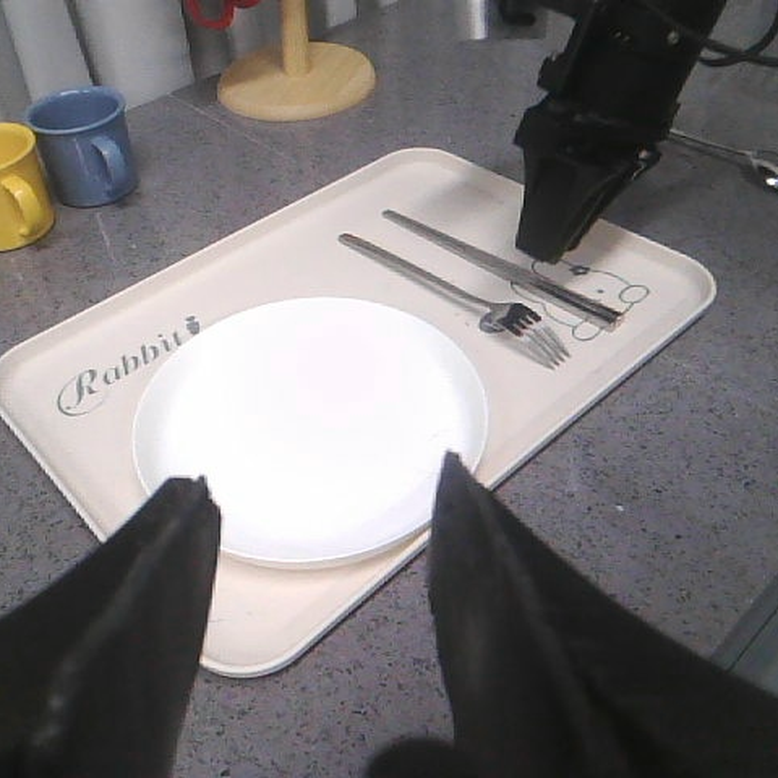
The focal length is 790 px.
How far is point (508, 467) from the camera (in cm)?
39.3
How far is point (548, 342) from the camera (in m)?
0.465
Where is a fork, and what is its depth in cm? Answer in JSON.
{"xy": [519, 320], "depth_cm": 47.5}
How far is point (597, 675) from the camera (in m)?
0.070
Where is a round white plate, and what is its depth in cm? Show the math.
Location: (316, 409)
Opposite edges: (133, 432), (485, 432)
Size in the image = 485 - 133 = 352 px
Real size ≈ 17.8 cm
Depth = focal length · real size / size in the image = 790 · 17.8 / 352 = 39.9 cm
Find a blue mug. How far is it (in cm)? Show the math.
Location: (80, 125)
Opposite edges: (71, 90), (91, 207)
Size in the image = √((91 - 71)² + (207 - 90)²) = 119 px
Real size ≈ 9.2 cm
Depth = focal length · real size / size in the image = 790 · 9.2 / 119 = 61.1 cm
